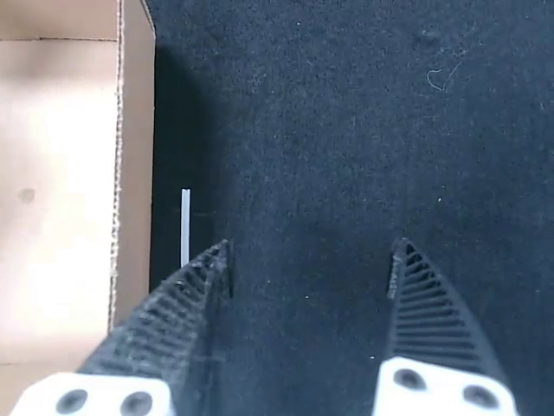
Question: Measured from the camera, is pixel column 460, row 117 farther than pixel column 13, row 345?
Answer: Yes

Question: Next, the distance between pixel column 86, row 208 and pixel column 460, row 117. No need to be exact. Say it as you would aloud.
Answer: Eighteen centimetres

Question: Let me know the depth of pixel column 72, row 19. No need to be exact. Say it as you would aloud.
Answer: Seventeen centimetres

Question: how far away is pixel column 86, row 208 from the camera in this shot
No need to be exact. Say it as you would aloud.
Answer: Seventeen centimetres

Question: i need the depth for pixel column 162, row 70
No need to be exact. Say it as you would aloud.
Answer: Eighteen centimetres

